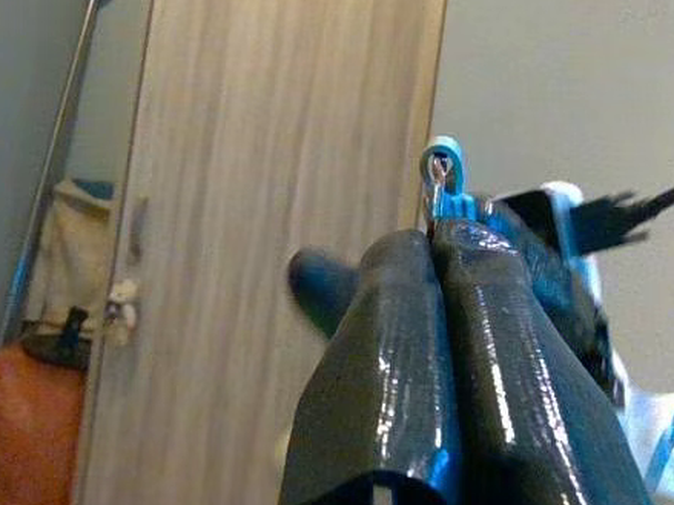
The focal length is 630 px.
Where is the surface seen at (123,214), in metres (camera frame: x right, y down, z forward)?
(-0.366, -0.067, 1.106)

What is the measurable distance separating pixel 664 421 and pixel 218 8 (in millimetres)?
993

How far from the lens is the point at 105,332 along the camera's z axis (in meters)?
1.017

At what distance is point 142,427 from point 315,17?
0.705 meters

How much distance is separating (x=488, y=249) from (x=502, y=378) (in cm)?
2.7

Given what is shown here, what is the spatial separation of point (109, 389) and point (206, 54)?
1.873 feet

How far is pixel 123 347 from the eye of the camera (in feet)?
3.365

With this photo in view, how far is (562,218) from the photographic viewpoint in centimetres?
24.3

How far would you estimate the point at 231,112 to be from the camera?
105.8 centimetres

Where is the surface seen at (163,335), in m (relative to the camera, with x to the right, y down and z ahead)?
(-0.279, 0.133, 1.050)

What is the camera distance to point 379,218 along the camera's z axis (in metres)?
0.977

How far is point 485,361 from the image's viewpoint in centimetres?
6.4

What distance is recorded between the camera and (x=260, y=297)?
1.024 meters

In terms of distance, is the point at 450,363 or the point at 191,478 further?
the point at 191,478

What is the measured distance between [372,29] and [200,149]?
35.0 cm

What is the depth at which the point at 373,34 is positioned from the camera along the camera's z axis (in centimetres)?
99.0

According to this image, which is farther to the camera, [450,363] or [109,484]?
[109,484]

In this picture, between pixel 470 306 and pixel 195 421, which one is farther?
pixel 195 421

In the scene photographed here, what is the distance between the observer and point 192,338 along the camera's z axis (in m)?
1.056

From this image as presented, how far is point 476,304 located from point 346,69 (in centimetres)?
97.8

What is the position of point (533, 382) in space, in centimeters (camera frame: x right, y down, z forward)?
(1.9, 1.3, 6.1)
